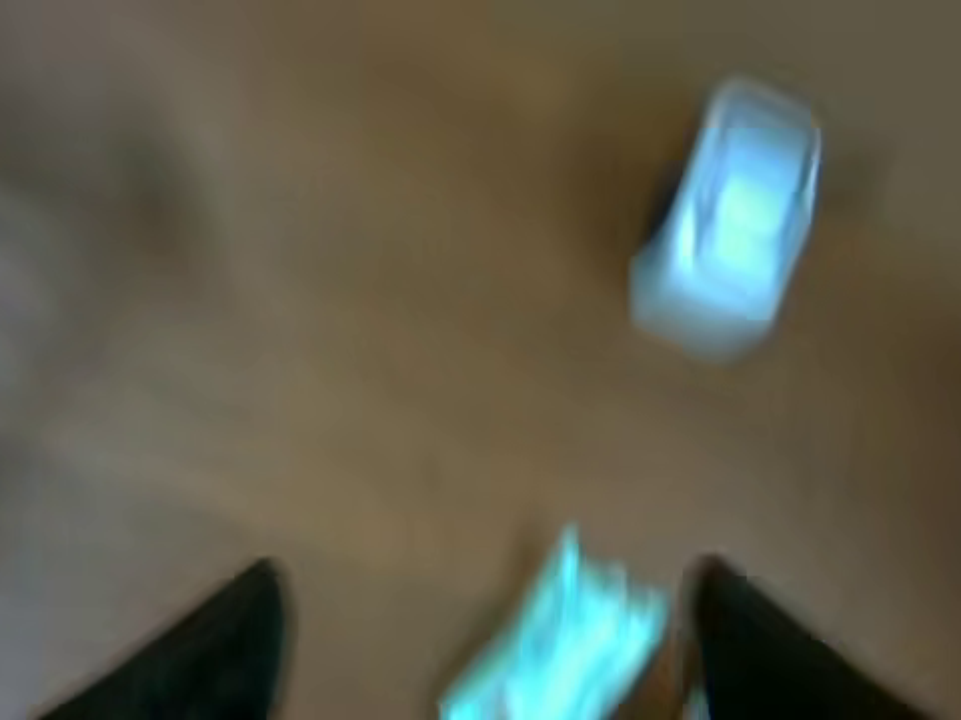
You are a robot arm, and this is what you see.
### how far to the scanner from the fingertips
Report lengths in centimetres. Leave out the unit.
39.5

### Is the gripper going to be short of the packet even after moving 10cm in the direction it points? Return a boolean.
true

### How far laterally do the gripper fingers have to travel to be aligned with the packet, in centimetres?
4.2 right

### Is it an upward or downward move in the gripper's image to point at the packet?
down

